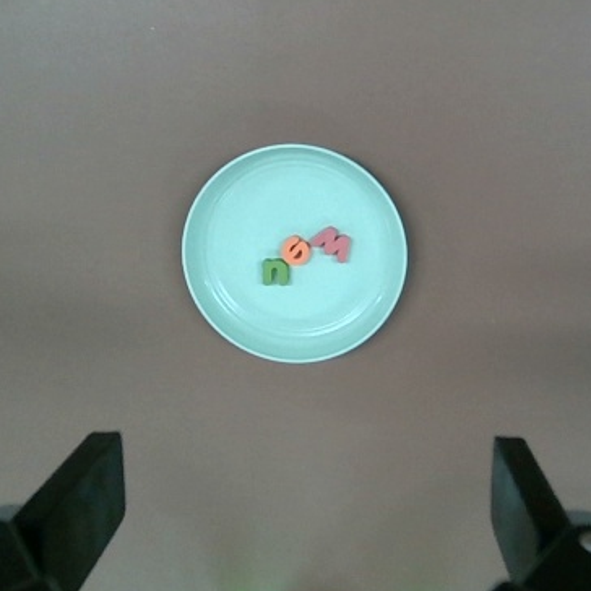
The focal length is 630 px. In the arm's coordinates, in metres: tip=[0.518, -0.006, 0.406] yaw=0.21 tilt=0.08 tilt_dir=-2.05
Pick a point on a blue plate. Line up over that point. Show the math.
Blue plate: at (276, 194)
Where the gripper would land: (361, 208)
Offset right in the image ≈ -0.075 m
Offset up in the image ≈ 0.013 m
Image right, in the arm's axes = (cos(yaw), sin(yaw)) = (cos(0.21), sin(0.21)) = (0.978, 0.208)
Image up, in the arm's axes = (-sin(yaw), cos(yaw)) = (-0.208, 0.978)
Move = offset right × image right + offset up × image up = -0.075 × (0.978, 0.208) + 0.013 × (-0.208, 0.978) = (-0.076, -0.003) m
Goal = tip + move = (0.518, -0.006) + (-0.076, -0.003) = (0.442, -0.009) m
Distance to move = √((-0.076)² + (-0.003)²) = 0.076 m
Lined up before moving (within 0.02 m)? 0.076 ≥ 0.02, so no
